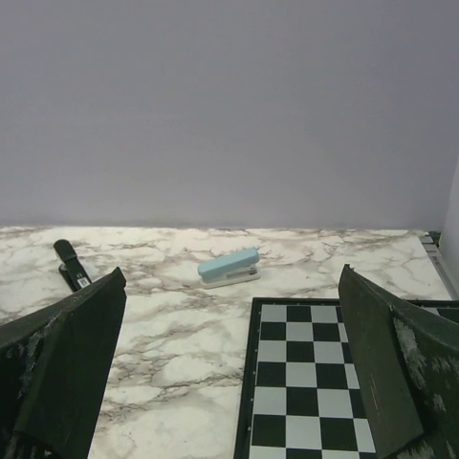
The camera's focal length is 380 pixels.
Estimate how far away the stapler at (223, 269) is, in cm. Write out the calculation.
True size ≈ 9.6 cm
Edge pixels: (200, 275), (255, 263)
Size in pixels = √((255 − 200)² + (275 − 263)²) = 56 px
Depth = focal length × true size ÷ size in pixels = 380 × 9.6 ÷ 56 = 65.1 cm
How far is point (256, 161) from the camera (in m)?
0.738
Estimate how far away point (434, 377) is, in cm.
7.5
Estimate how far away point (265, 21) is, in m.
0.615
